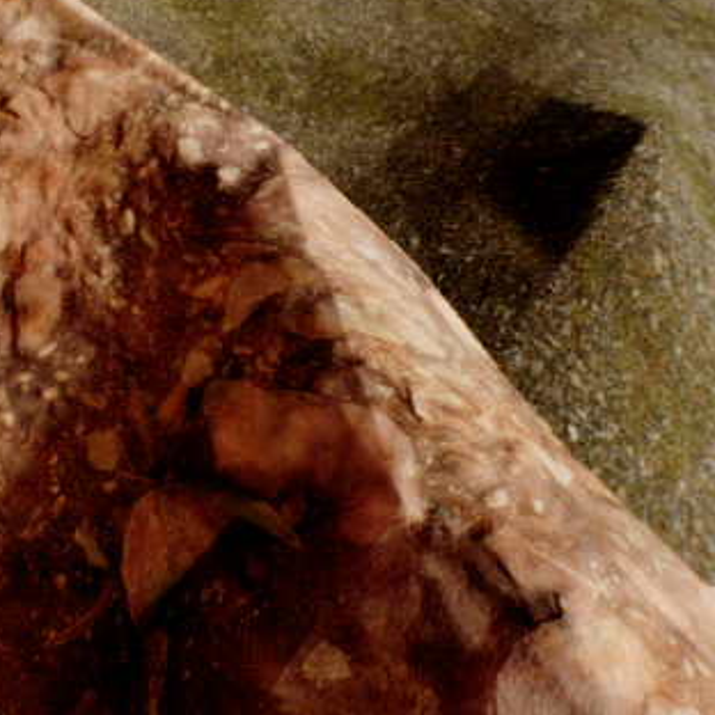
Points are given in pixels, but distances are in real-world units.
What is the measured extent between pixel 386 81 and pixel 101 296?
4453 millimetres

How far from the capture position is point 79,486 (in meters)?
4.53

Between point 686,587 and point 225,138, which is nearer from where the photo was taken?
point 686,587

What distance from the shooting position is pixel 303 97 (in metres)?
7.70

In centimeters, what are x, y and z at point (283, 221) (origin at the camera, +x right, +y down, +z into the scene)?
(-53, -96, 500)

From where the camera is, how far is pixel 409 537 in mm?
3486

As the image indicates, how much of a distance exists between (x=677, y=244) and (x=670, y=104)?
6.17ft

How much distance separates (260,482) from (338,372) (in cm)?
71

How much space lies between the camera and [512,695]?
11.3 ft

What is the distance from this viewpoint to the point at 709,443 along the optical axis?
19.4ft

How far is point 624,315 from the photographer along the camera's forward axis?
5927 millimetres

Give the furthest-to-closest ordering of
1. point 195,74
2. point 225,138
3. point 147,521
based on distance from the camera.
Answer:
point 195,74 > point 225,138 > point 147,521

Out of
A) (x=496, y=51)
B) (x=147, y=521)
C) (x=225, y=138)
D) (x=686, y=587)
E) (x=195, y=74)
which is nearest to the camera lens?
(x=147, y=521)

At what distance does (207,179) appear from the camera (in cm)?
538

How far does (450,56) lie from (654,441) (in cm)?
475

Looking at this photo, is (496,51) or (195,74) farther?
(496,51)

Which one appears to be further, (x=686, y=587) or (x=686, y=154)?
(x=686, y=154)

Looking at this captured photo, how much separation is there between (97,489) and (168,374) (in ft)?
2.73

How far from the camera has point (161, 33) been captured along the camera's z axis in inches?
303

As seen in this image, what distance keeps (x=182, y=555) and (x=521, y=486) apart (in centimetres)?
186

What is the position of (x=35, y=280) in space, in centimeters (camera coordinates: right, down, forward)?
(-231, -54, 494)

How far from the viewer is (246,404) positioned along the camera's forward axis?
169 inches

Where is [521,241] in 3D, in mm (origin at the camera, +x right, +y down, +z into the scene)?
(1284, -973, 6159)
